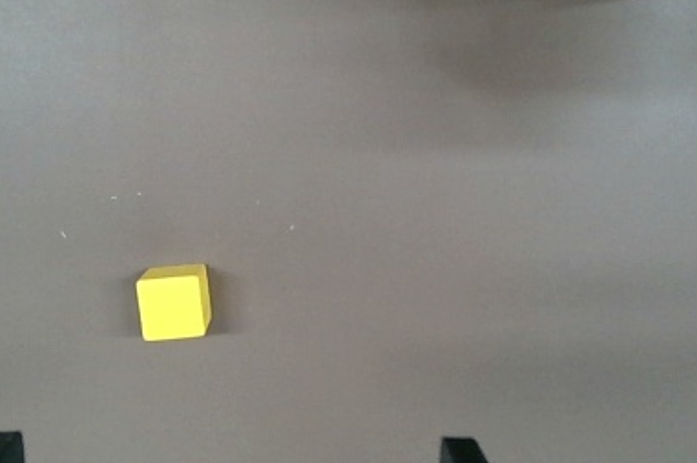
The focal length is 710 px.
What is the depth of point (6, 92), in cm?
58.4
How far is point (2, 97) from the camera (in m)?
0.58
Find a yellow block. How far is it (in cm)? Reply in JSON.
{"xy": [174, 290], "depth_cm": 55.0}
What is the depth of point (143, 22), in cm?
57.7
